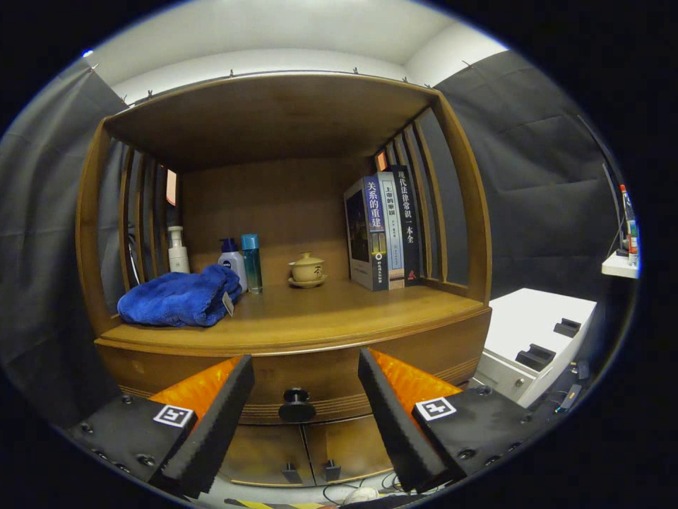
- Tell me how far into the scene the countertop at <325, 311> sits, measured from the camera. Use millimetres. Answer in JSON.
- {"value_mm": 340}
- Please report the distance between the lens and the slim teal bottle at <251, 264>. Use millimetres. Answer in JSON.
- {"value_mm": 498}
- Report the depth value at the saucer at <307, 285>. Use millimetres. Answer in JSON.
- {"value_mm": 520}
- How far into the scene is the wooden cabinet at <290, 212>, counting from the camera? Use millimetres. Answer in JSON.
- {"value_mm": 598}
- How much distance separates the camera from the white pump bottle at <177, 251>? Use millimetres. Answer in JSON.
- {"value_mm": 436}
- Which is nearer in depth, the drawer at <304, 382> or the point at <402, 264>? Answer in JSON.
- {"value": "drawer at <304, 382>"}
